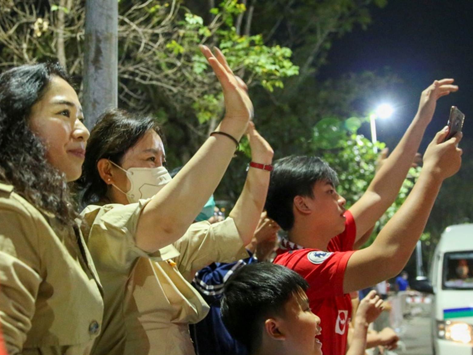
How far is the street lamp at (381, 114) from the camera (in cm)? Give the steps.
Edges: (392, 105), (371, 141)
Physical span ≈ 32.5 cm
Apparent span = √((392 - 371)² + (141 - 105)²) = 42 px
Focal length ≈ 630 px
Distance from the camera = focal length × physical span / apparent span = 630 × 32.5 / 42 = 487.5 cm
